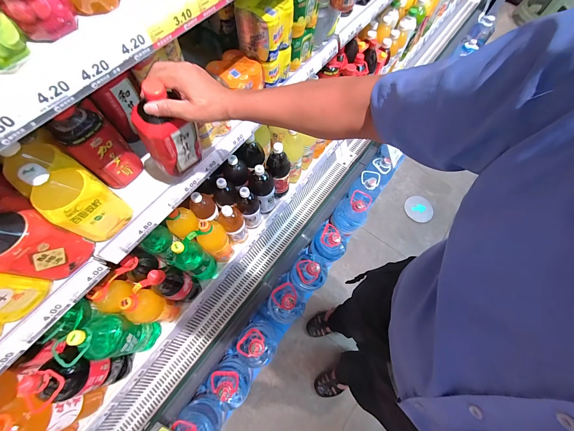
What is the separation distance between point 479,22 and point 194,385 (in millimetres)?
2480

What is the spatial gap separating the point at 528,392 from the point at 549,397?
16 mm

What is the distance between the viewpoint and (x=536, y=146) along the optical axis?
0.191m

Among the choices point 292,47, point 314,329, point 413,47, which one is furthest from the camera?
point 413,47

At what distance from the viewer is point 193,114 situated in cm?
37.8

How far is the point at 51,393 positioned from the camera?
52.3 centimetres

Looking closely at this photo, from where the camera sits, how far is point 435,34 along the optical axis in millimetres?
1462

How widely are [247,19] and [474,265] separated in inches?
24.75

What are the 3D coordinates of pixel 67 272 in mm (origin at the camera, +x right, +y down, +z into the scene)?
(-418, 109, 472)

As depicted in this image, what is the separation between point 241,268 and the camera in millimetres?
1005

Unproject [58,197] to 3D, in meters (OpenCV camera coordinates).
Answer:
(-0.366, -0.030, 0.397)

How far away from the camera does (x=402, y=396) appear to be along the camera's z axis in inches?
12.85

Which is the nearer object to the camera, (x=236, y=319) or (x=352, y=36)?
(x=352, y=36)

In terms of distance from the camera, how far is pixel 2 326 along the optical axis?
1.453 feet

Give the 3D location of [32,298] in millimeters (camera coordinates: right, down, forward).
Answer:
(-458, 149, 445)

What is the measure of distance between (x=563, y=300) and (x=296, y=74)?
29.67 inches

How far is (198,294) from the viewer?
860 mm

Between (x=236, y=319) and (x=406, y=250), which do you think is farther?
(x=406, y=250)

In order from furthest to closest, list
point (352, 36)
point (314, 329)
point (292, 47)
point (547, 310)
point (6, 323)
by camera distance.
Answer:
1. point (314, 329)
2. point (352, 36)
3. point (292, 47)
4. point (6, 323)
5. point (547, 310)

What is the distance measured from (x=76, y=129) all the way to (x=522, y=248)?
2.058 ft

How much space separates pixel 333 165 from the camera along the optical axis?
1172mm

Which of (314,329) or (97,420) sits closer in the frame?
(97,420)

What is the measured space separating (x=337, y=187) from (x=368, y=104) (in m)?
0.883
